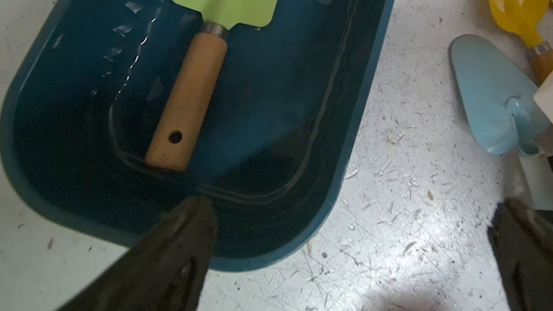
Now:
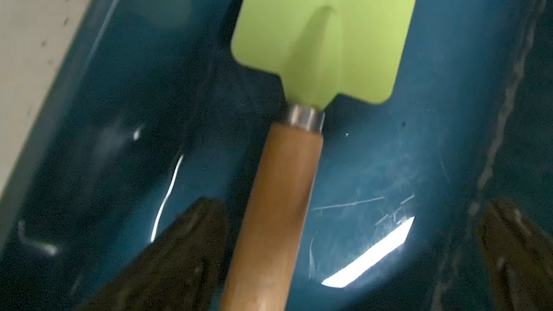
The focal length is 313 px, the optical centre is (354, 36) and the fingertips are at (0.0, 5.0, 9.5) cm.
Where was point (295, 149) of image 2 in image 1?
[208, 43]
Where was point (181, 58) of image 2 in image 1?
out of view
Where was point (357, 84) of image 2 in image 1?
[249, 17]
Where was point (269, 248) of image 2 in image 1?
[190, 89]
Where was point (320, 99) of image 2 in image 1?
[226, 24]
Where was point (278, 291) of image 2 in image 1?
[195, 114]
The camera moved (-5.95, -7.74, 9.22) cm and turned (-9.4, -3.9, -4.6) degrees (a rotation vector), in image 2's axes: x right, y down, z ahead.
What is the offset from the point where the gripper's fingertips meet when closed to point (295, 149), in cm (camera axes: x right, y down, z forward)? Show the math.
Same point in image 1: (208, 43)
Lens distortion: small
With the camera's turn undone = (208, 43) rotated by (9.4, 3.9, 4.6) degrees = (233, -19)
Shift in y = -19 − 149 = -168 px
Pixels from centre = -19 − 36 = -55 px
Depth = (focal length × move down − pixels from centre × move ahead) / shift = (313 × (-7.74) − (-55) × 9.22) / (-168) = (-2422.62 − (-507.1)) / (-168) = -1915.52 / (-168) = 11.4 cm
Right of the camera ≈ -2.1 cm
Down from the camera ≈ 3.9 cm
From the fingertips = (right, down, depth) − fingertips = (-2.1, 3.9, 11.4) − (0.0, 5.0, 9.5) = (-2.1, -1.1, 1.9) cm
Would closing now pinch that exact spot? no
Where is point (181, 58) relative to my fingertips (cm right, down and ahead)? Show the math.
Same point in image 1: out of view, so can't triangulate
Depth by eye ≈ 11.7 cm
Right of the camera = (x − centre x) × depth / focal length = (181 − 354) × 11.7 / 313 = -6.5 cm
Down from the camera = (y − centre y) × depth / focal length = (58 − 36) × 11.7 / 313 = 0.8 cm
From the fingertips = (right, down, depth) − fingertips = (-6.5, 0.8, 11.7) − (0.0, 5.0, 9.5) = (-6.5, -4.2, 2.2) cm
Would closing now pinch that exact spot? no
